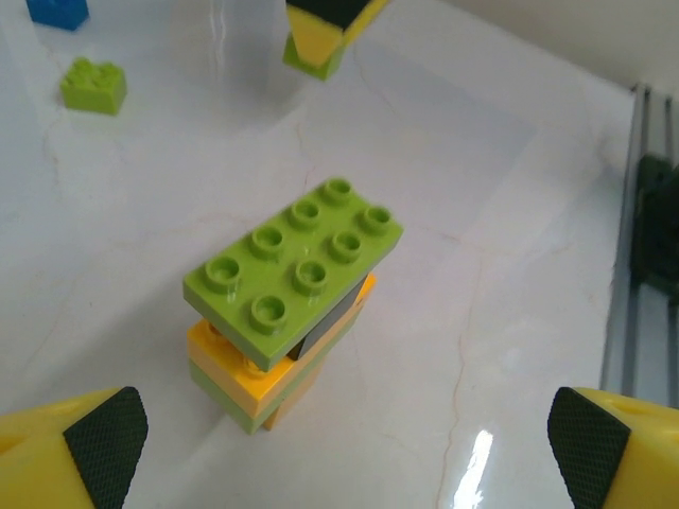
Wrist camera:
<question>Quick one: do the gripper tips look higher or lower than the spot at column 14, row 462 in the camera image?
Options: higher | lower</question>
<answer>higher</answer>
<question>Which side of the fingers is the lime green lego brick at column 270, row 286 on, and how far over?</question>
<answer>left by 0.020 metres</answer>
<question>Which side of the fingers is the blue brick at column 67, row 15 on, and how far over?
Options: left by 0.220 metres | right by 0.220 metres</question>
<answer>left by 0.220 metres</answer>
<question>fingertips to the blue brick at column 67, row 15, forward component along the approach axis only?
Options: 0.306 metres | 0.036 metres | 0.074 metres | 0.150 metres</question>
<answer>0.306 metres</answer>
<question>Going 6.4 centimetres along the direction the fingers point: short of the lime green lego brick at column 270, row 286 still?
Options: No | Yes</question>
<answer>No</answer>
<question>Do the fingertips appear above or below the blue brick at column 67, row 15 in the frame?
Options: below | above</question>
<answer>below</answer>
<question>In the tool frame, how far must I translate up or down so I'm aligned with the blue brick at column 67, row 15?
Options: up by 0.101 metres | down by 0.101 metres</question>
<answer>up by 0.101 metres</answer>
